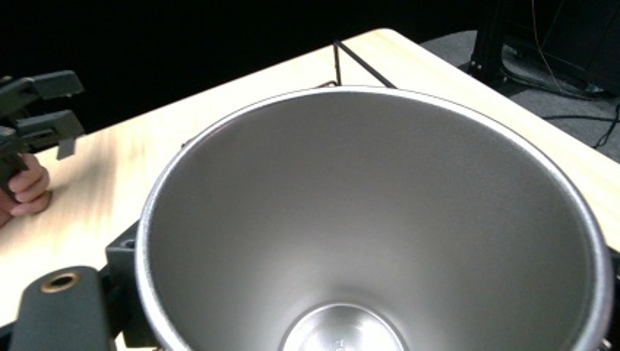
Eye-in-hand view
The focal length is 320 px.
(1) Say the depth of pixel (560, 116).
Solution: approx. 126.8cm
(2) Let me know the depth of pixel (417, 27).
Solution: approx. 140.5cm
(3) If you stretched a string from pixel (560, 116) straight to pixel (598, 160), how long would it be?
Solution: approx. 126.3cm
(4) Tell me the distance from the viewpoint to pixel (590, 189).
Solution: approx. 26.3cm
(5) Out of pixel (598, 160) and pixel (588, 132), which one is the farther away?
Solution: pixel (588, 132)
